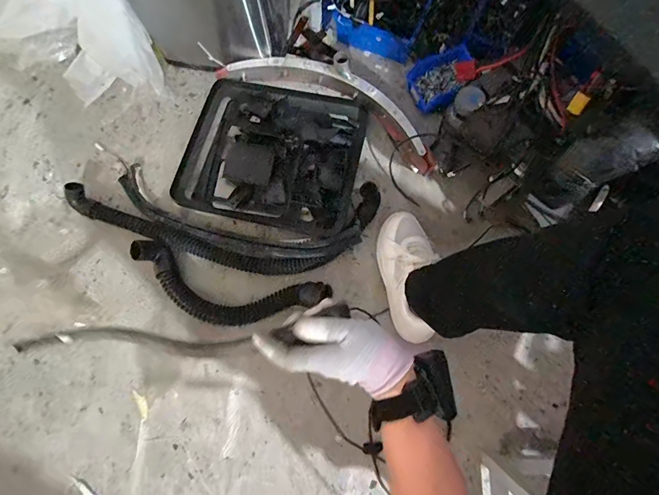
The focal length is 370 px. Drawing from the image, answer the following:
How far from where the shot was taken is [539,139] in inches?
27.14

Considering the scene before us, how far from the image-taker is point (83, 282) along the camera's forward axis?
80.4cm

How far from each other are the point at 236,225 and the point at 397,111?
0.435m

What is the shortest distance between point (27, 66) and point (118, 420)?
0.857 metres

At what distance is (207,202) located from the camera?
795 mm

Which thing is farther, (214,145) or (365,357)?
(214,145)

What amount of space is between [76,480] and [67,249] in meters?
0.470

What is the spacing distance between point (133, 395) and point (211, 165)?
500mm

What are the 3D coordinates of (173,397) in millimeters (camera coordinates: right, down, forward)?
(-314, 302, 736)

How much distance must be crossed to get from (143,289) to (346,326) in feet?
1.989

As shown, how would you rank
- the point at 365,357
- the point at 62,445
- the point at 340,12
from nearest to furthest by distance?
the point at 365,357 < the point at 62,445 < the point at 340,12

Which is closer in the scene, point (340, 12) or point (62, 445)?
point (62, 445)

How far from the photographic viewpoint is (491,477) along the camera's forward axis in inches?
26.71

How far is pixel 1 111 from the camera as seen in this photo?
2.937ft

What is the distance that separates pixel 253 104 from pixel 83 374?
67.7 cm

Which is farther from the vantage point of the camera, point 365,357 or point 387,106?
point 387,106

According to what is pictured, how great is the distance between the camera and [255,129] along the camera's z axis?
0.800 m

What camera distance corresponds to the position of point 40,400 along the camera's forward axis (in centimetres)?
73.4

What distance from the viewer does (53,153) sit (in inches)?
34.36

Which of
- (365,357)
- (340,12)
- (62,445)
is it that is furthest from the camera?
(340,12)

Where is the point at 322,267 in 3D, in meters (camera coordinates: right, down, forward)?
(-0.014, 0.043, 0.778)

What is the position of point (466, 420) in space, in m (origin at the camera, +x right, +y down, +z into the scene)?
(0.268, 0.338, 0.716)

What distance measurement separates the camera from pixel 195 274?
0.778 metres
